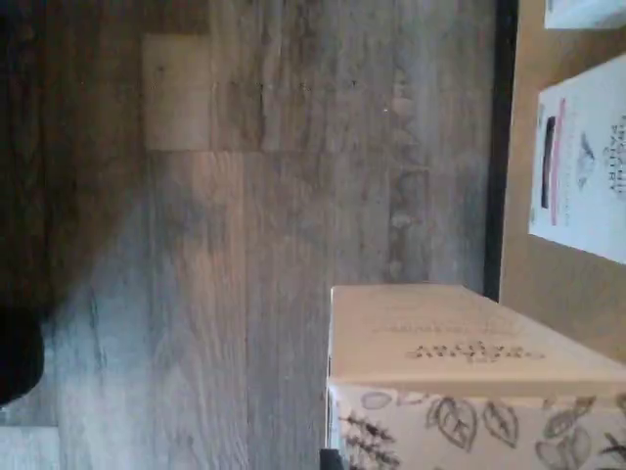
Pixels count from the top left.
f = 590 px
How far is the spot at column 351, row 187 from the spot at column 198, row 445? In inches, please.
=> 12.1 inches
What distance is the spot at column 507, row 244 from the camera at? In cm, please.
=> 51.3 centimetres
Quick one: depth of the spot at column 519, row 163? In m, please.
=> 0.502 metres
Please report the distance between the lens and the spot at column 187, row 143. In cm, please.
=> 57.2 centimetres
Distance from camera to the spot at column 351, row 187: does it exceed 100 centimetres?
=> no
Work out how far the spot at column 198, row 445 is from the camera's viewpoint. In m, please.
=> 0.614 metres
